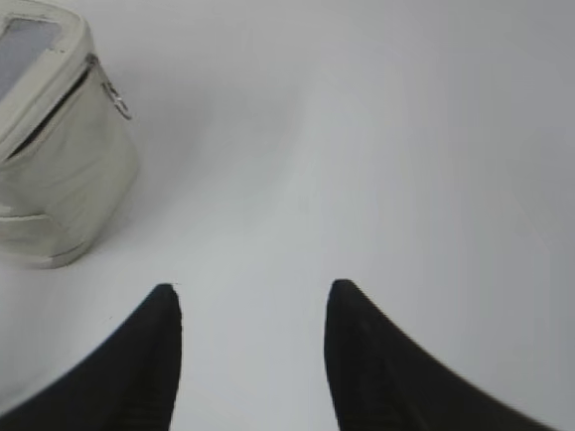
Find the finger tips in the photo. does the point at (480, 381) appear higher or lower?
lower
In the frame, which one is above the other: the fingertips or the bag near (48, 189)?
the bag near (48, 189)
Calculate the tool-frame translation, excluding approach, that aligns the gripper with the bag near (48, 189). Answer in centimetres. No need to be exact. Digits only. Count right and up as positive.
(-13, -4)
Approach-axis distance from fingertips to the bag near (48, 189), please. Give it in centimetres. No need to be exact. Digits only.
19
